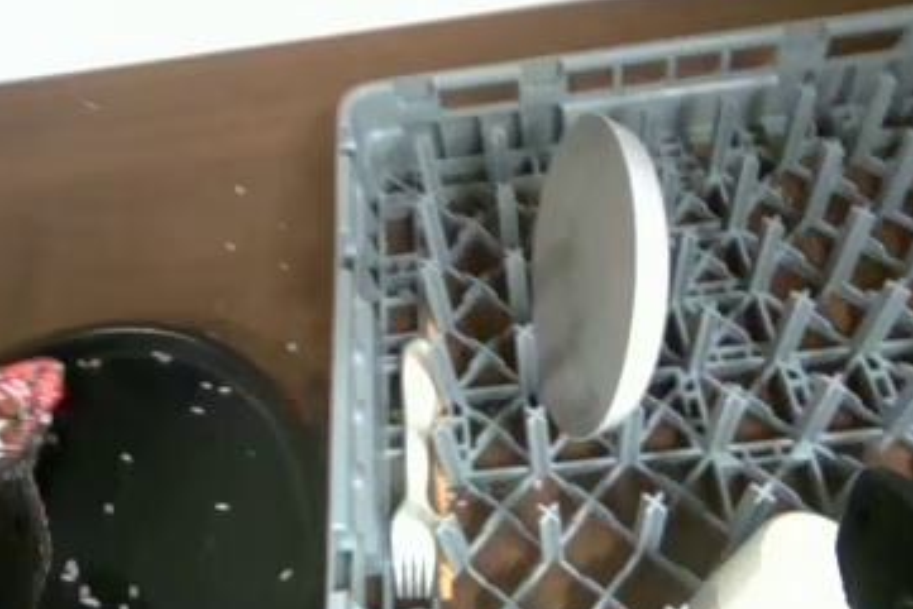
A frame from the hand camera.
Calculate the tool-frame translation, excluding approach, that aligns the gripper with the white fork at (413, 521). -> Shift 1.2 cm left and 30.2 cm down.
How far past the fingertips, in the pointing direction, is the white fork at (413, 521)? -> 29.3 cm along the approach axis.
